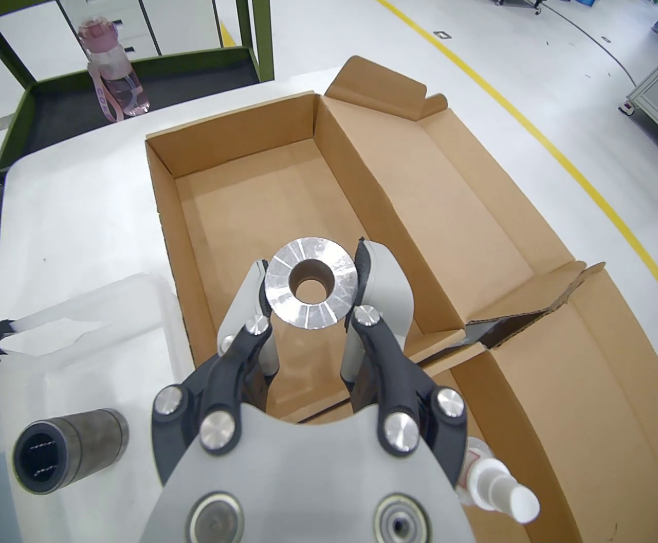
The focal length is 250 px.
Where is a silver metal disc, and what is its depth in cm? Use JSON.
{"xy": [336, 277], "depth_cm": 11.0}
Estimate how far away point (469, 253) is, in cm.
25.5
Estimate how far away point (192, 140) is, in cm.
28.6
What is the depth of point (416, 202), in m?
0.259
